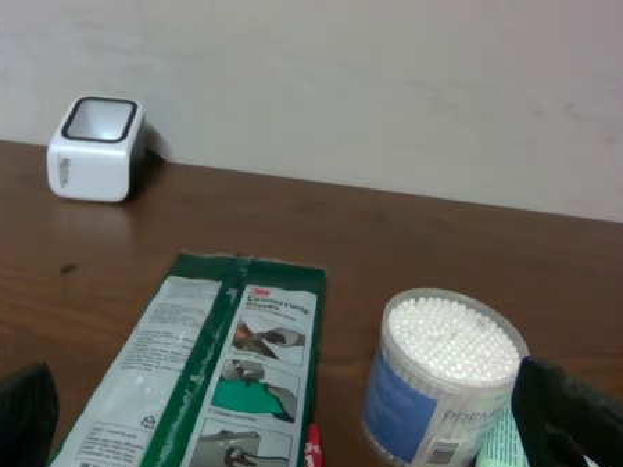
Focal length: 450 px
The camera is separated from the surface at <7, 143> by 59 cm.
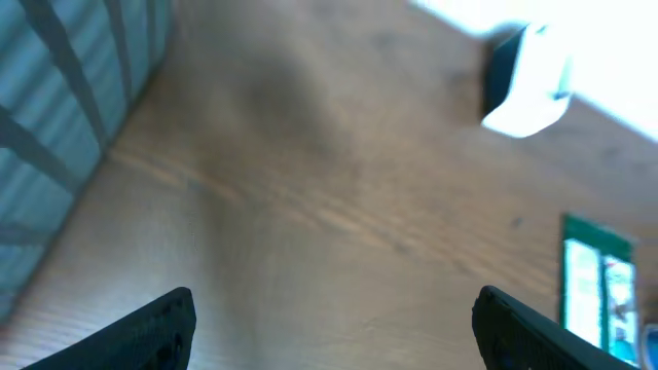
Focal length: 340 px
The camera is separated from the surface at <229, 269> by 30 cm.
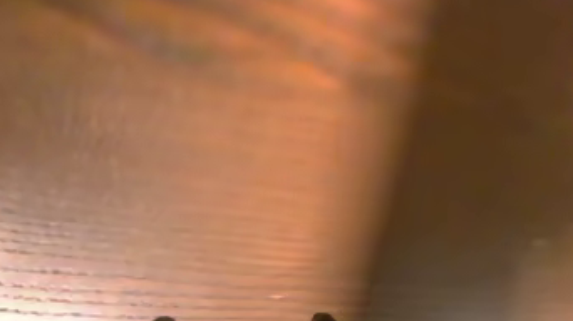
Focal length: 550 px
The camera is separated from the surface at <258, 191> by 20 cm.
